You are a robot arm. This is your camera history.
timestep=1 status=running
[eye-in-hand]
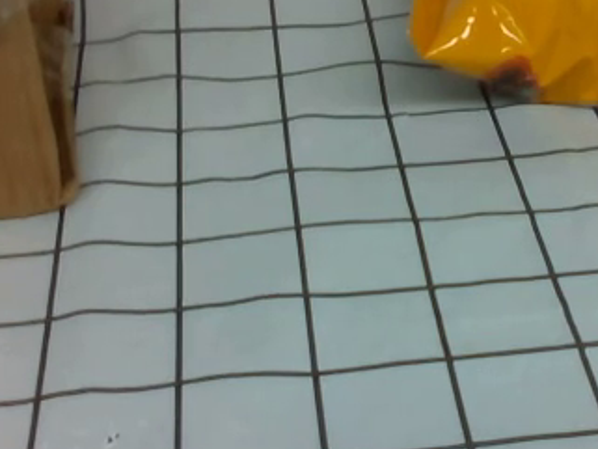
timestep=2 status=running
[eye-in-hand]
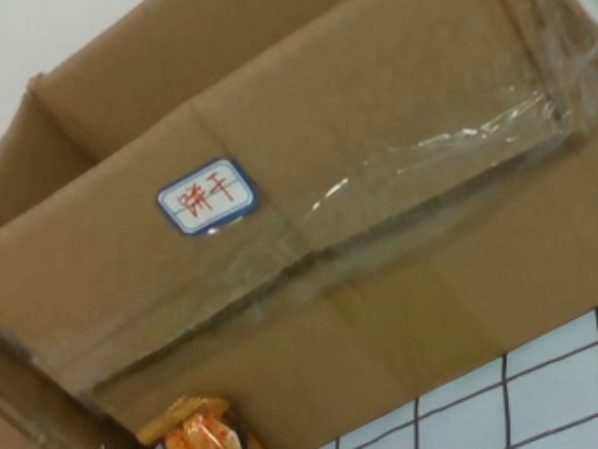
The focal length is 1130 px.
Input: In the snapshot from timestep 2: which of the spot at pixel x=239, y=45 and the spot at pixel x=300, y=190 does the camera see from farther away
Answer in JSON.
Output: {"estimate": "spot at pixel x=239, y=45"}
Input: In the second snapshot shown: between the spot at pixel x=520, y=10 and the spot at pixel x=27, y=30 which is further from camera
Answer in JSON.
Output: {"estimate": "spot at pixel x=27, y=30"}
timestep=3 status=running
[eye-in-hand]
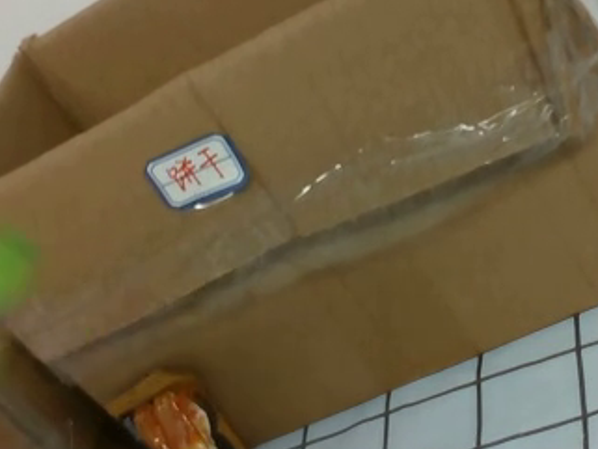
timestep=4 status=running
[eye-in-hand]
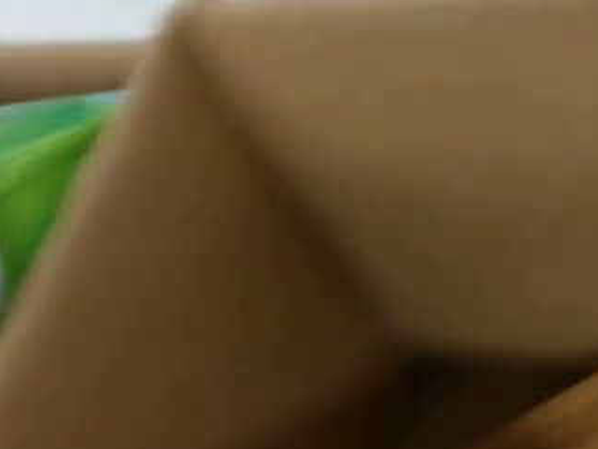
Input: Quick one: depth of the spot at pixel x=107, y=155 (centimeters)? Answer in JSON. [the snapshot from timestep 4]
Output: {"estimate_cm": 26.1}
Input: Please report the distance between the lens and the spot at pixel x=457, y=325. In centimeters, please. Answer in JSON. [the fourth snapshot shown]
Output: {"estimate_cm": 34.7}
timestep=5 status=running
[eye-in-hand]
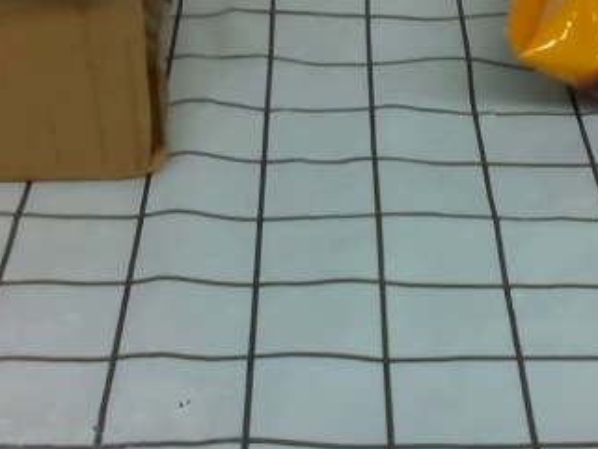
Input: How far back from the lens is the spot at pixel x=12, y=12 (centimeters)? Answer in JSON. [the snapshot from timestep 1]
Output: {"estimate_cm": 41.1}
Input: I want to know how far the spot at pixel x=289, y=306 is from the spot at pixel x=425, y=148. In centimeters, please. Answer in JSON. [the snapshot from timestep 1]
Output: {"estimate_cm": 12.3}
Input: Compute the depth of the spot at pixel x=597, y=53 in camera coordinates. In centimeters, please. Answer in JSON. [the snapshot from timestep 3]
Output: {"estimate_cm": 42.7}
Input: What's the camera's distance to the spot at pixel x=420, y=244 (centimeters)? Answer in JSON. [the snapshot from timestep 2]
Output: {"estimate_cm": 47.1}
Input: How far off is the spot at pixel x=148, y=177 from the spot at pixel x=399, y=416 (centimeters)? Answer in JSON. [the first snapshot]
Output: {"estimate_cm": 17.4}
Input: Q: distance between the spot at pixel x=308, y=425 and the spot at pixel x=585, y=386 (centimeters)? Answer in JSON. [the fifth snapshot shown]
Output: {"estimate_cm": 10.2}
